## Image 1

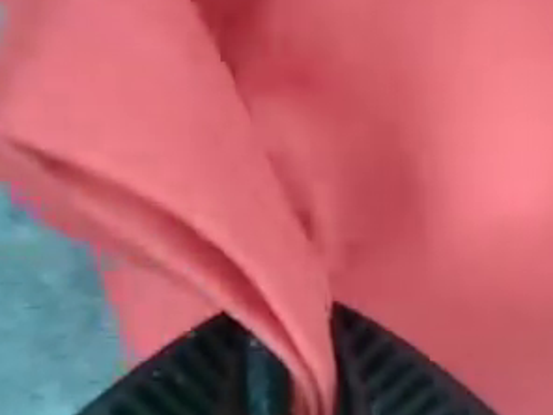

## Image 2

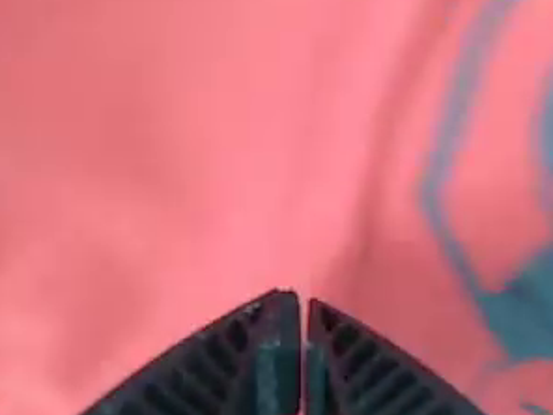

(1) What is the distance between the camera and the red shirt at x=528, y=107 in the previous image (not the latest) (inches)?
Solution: Around 5.7 in.
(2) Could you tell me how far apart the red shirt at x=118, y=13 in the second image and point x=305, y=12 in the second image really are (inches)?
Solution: Around 1.2 in.
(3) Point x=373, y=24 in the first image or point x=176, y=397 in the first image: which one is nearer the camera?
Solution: Point x=176, y=397 in the first image.
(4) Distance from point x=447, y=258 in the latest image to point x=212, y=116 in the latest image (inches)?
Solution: Around 1.9 in.
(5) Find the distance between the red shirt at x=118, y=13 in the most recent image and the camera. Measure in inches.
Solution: Around 5.4 in.
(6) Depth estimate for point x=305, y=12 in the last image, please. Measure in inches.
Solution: Around 5.4 in.
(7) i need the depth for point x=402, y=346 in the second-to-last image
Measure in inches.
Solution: Around 4.6 in.
